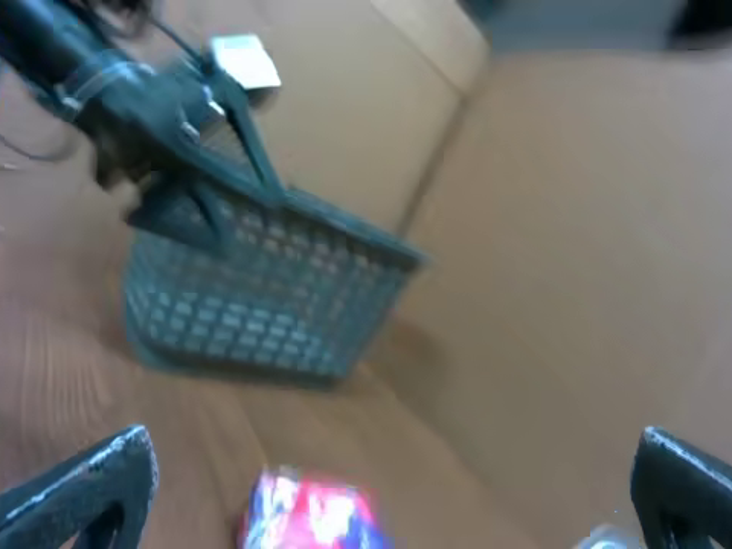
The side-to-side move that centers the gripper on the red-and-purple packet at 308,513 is 0.073 m left.
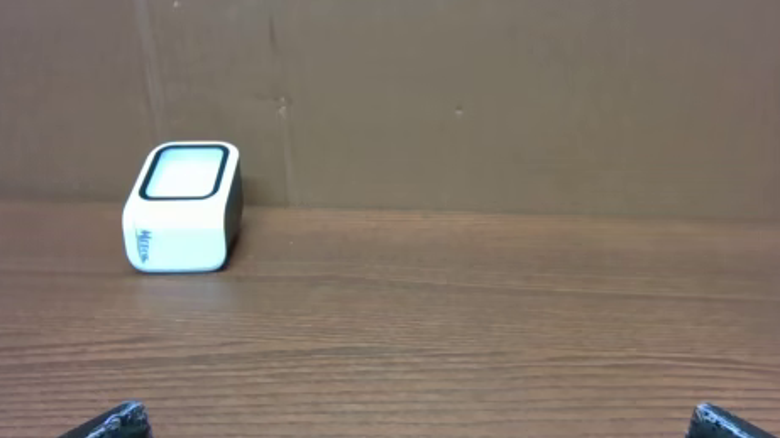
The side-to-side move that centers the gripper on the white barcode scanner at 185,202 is 0.208 m left.
